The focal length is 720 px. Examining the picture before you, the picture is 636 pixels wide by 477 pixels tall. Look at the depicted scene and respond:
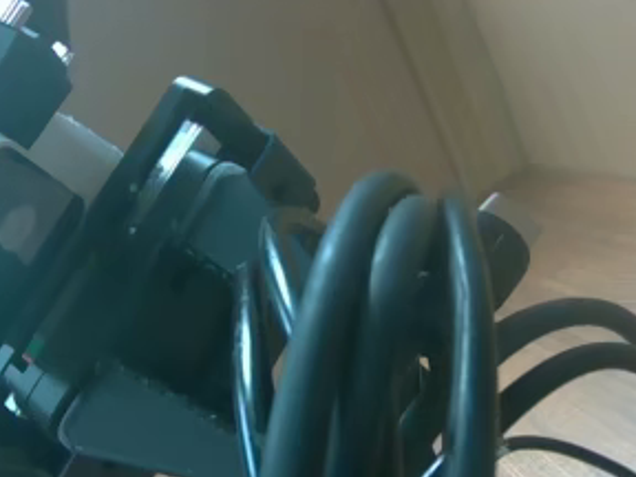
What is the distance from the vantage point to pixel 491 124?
1036mm

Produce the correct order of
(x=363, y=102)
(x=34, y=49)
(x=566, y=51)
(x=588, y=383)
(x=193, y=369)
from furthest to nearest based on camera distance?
1. (x=363, y=102)
2. (x=566, y=51)
3. (x=588, y=383)
4. (x=193, y=369)
5. (x=34, y=49)

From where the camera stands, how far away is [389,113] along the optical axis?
99.6cm

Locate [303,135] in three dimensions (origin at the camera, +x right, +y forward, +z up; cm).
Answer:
(-1.8, 96.8, 13.6)

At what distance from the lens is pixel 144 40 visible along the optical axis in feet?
2.93

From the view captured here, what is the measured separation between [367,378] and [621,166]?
0.88 meters

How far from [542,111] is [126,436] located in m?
0.91

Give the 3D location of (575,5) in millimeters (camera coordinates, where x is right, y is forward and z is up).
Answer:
(283, 794, 255)

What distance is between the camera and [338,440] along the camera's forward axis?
0.07m

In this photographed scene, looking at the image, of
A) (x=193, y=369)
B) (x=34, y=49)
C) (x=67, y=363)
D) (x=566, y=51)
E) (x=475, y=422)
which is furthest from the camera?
(x=566, y=51)

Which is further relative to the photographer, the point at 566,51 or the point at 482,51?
the point at 482,51

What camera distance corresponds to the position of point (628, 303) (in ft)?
2.12

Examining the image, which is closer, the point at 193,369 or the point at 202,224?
the point at 202,224

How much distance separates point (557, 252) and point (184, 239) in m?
0.71

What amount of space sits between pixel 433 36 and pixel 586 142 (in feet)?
0.83

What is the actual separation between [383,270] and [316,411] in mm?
17

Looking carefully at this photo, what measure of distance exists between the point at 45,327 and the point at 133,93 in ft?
2.62

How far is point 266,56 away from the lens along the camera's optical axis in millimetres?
935

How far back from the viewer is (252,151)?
0.18 metres

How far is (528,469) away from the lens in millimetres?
522

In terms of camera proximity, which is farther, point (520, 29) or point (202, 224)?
point (520, 29)

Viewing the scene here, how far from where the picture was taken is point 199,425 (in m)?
0.15

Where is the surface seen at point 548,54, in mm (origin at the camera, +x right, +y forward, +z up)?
(283, 882, 225)
